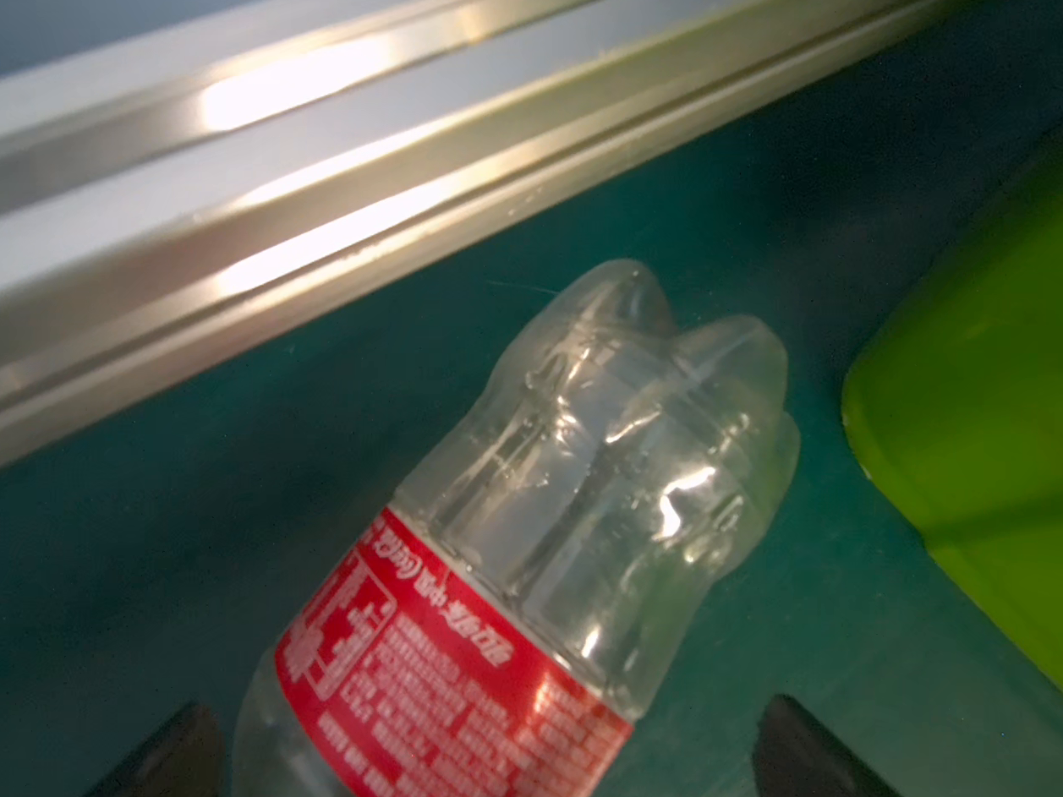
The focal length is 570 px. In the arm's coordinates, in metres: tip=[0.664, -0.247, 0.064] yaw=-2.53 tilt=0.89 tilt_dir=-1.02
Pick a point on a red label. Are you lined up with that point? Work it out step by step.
Red label: at (440, 700)
Spot straight below the gripper: (483, 704)
Gap right in the picture ≈ -0.007 m
Gap up in the picture ≈ 0.002 m
Picture right, in the arm's axes = (cos(yaw), sin(yaw)) = (cos(-2.53), sin(-2.53)) = (-0.819, -0.574)
Picture up, in the arm's axes = (-sin(yaw), cos(yaw)) = (0.574, -0.819)
Move = gap right · picture right + gap up · picture up = -0.007 · (-0.819, -0.574) + 0.002 · (0.574, -0.819) = (0.007, 0.002) m
Target = tip + move = (0.664, -0.247) + (0.007, 0.002) = (0.671, -0.245) m
Length of the move = √(0.007² + 0.002²) = 0.007 m
Lined up (within 0.02 m)? 0.007 < 0.02, so yes
